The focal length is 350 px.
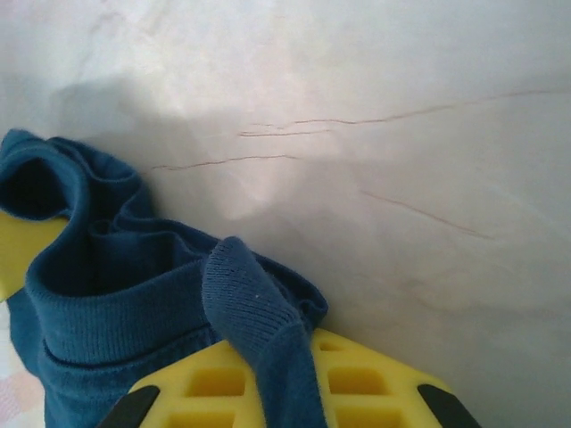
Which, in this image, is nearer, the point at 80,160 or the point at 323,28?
the point at 323,28

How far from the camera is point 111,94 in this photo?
5.30 inches

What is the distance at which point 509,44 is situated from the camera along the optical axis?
0.191 feet

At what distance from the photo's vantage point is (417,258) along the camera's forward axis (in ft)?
0.24

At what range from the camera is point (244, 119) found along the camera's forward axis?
0.10 m

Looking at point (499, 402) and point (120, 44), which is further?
point (120, 44)

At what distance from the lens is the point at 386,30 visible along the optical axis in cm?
7.0

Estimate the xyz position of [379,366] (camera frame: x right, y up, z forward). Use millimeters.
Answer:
(19, -30, 69)

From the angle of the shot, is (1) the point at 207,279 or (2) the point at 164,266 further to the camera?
(2) the point at 164,266

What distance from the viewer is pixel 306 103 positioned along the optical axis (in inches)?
3.29

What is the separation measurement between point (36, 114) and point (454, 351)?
21.4cm

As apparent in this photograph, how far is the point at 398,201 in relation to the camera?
74mm

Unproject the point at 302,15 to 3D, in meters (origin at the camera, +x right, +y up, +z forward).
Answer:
(0.005, 0.046, 0.080)

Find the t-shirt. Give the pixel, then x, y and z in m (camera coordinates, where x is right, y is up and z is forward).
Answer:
(117,304), at (-0.040, -0.022, 0.086)

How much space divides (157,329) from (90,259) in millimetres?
38

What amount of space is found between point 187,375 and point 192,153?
0.07 meters

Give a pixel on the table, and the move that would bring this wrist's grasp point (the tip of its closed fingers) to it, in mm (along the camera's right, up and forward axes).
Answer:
(401, 134), offset (23, 52, -21)

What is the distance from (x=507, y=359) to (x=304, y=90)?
0.233 ft

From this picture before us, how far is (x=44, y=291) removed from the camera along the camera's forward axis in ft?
0.29
